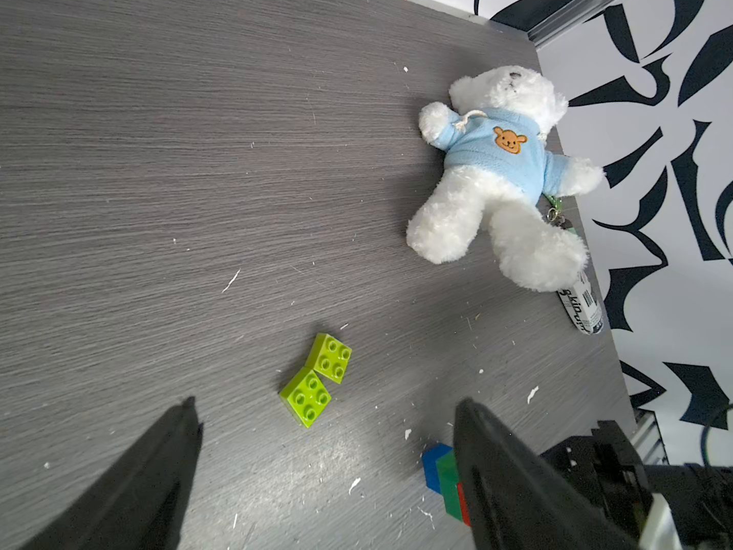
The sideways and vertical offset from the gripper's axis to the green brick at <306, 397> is 1.2 centimeters left and 16.3 centimeters down.
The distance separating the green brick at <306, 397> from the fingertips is 21.5 centimeters.
